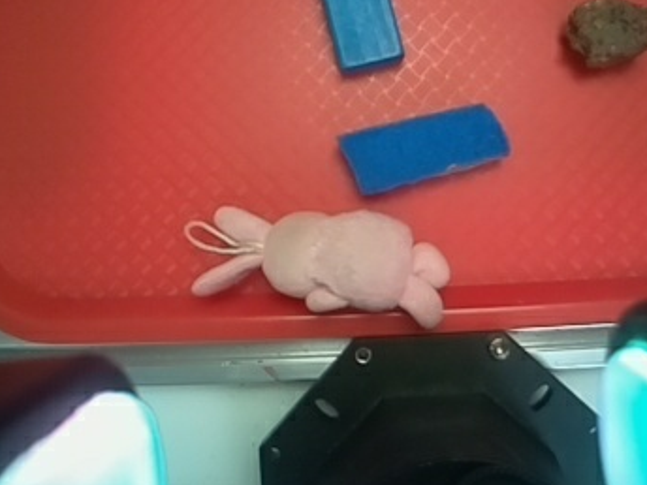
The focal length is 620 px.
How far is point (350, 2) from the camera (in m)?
0.282
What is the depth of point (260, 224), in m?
0.272
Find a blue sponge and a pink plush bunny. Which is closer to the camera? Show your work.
Blue sponge: pixel (426, 149), depth: about 27.7 cm
Pink plush bunny: pixel (330, 258), depth: about 24.9 cm
Depths: 24.9 < 27.7
Answer: pink plush bunny
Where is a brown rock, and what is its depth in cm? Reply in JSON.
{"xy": [614, 27], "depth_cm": 27.4}
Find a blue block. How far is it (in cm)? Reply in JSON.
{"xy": [356, 0], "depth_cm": 28.2}
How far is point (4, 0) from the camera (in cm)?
28.7
